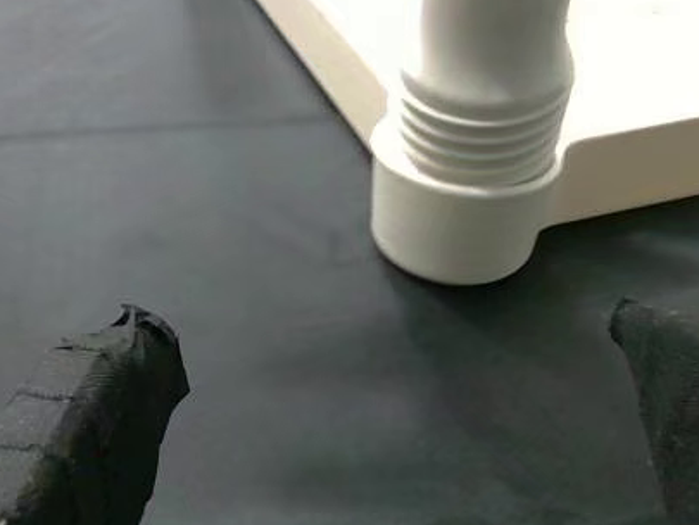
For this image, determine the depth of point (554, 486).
6.3 in
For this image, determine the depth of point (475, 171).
7.0 in
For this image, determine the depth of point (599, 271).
8.6 in
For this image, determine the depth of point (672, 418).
3.5 in
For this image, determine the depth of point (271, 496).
6.1 in
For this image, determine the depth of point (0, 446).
2.6 in
